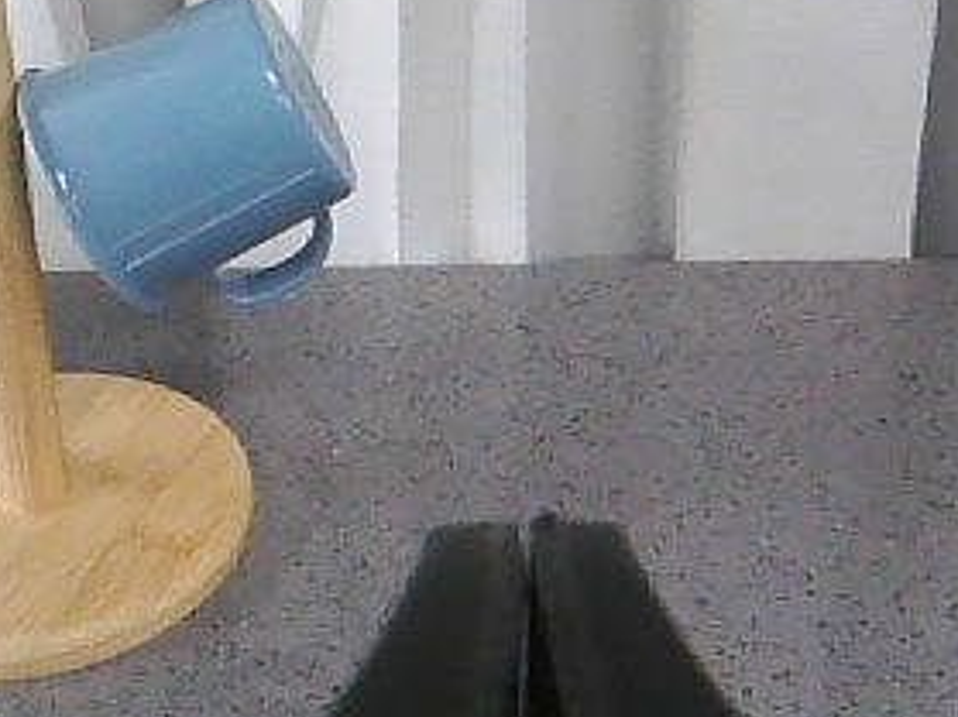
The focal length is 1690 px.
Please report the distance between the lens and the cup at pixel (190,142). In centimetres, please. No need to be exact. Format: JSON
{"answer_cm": 44}
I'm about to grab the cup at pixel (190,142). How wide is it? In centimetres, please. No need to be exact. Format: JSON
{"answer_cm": 7}
